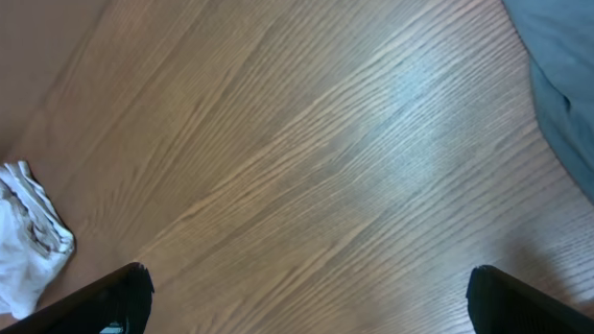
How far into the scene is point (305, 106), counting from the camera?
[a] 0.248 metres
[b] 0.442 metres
b
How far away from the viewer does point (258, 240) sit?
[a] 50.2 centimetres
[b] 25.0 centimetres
a
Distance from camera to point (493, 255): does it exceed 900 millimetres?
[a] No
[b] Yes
a
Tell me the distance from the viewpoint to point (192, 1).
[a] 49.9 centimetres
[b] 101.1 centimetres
a
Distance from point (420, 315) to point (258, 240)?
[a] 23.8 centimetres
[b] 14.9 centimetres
a
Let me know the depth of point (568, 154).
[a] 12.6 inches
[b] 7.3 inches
a
